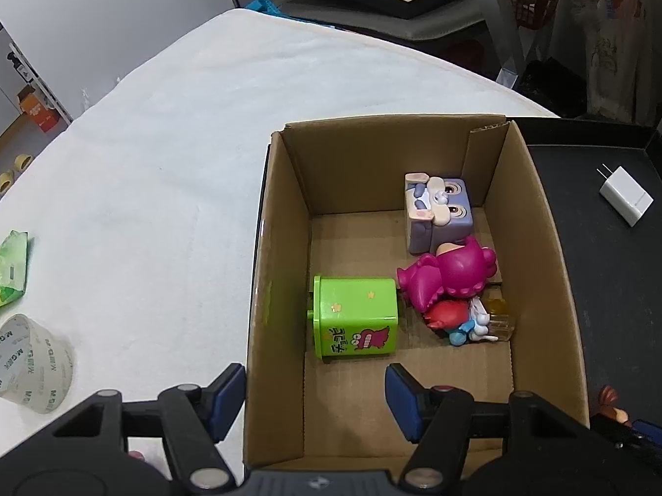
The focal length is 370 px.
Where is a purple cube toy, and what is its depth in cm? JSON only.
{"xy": [440, 212], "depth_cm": 22.6}
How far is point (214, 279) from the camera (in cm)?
29.4
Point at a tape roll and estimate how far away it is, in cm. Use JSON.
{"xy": [29, 364], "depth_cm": 23.5}
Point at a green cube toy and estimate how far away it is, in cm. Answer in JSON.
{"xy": [356, 318], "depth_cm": 20.5}
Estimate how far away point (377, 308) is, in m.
0.21
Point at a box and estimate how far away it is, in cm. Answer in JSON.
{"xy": [553, 271], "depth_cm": 15.6}
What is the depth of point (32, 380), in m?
0.24
